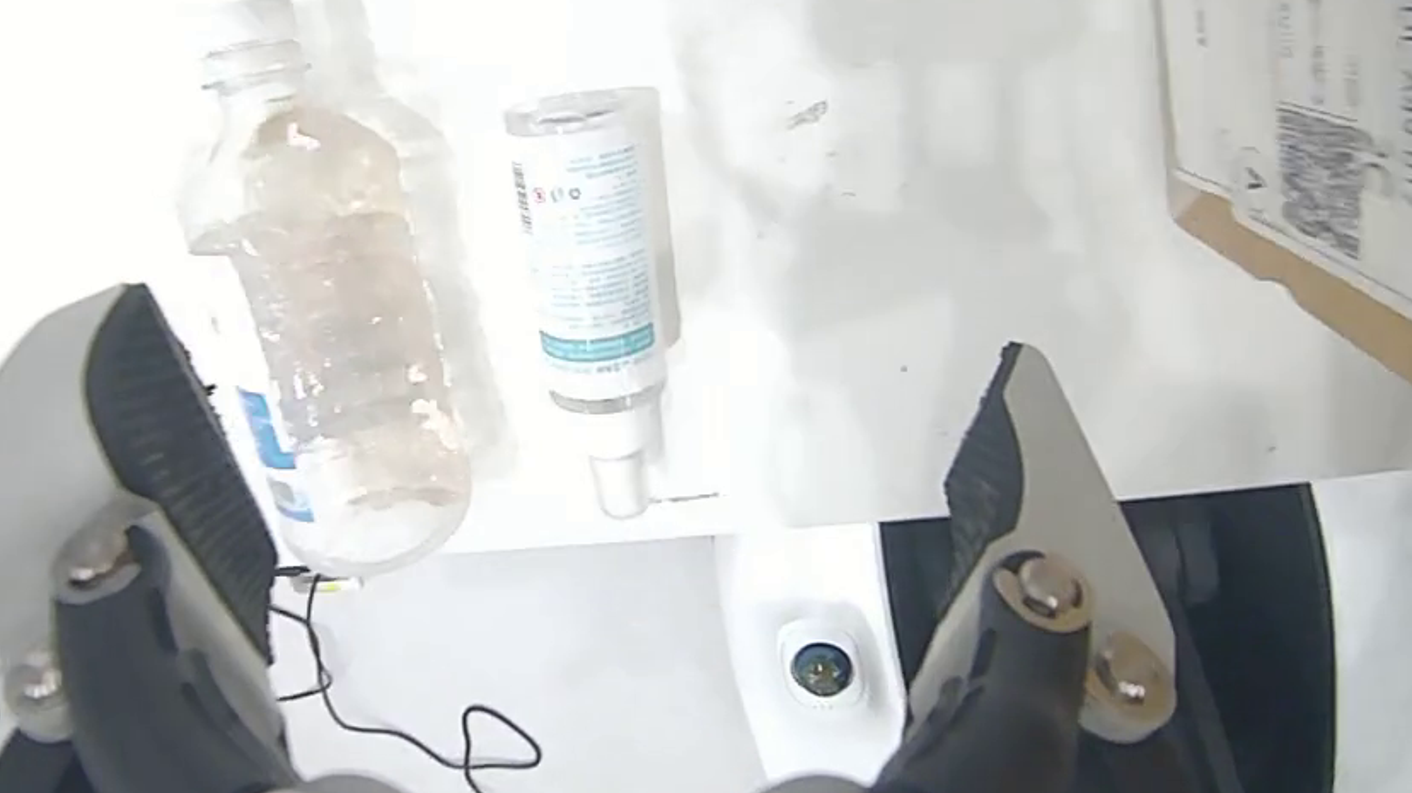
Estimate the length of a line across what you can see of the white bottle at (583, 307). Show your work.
True size ≈ 3.7 cm
Edge pixels: (538, 314), (658, 297)
Size in pixels = √((658 − 538)² + (314 − 297)²) = 121 px
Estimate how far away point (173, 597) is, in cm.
8.2
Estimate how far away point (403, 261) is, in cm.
26.2
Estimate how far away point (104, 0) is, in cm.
27.2
